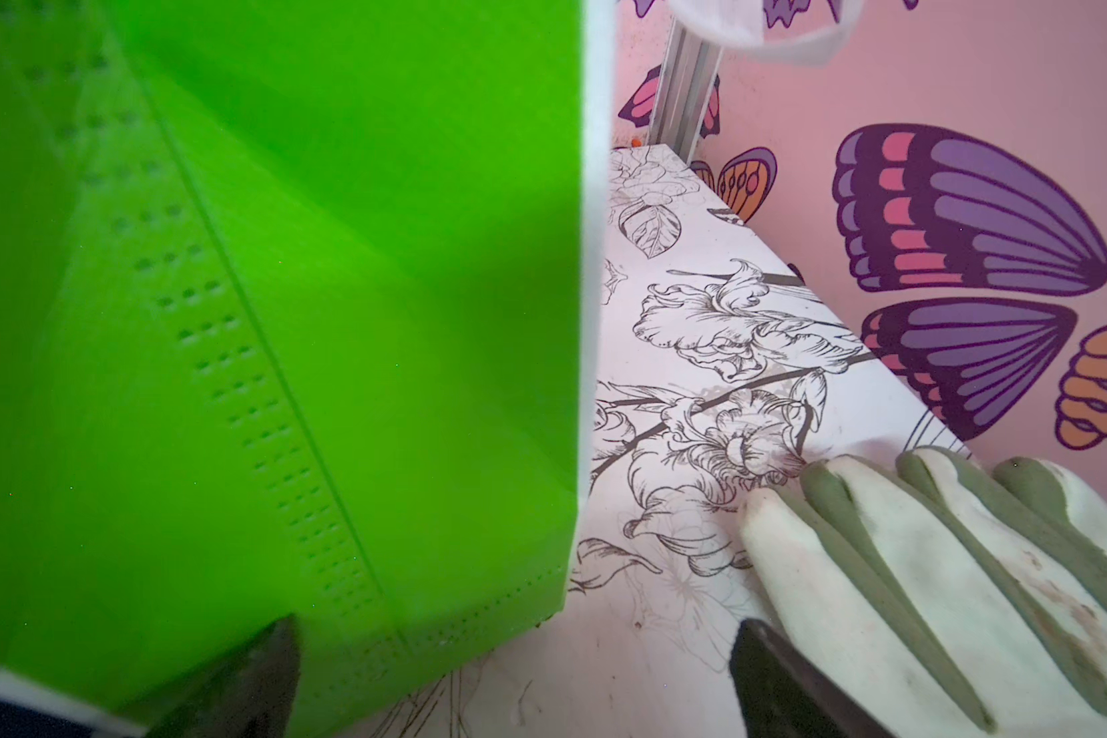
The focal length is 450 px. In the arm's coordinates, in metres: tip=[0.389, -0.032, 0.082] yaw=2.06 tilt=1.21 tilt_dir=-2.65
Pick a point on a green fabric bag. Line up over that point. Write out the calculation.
Green fabric bag: at (231, 278)
Where the gripper would land: (515, 719)
Gap right in the image ≈ -0.034 m
Gap up in the image ≈ 0.017 m
Image right, in the arm's axes = (cos(yaw), sin(yaw)) = (cos(2.06), sin(2.06)) = (-0.470, 0.883)
Image up, in the arm's axes = (-sin(yaw), cos(yaw)) = (-0.883, -0.470)
Move = gap right × image right + gap up × image up = -0.034 × (-0.470, 0.883) + 0.017 × (-0.883, -0.470) = (0.001, -0.038) m
Goal = tip + move = (0.389, -0.032) + (0.001, -0.038) = (0.390, -0.070) m
Distance to move = √(0.001² + (-0.038)²) = 0.038 m
Lined up before the move (within 0.02 m)? 0.038 ≥ 0.02, so no
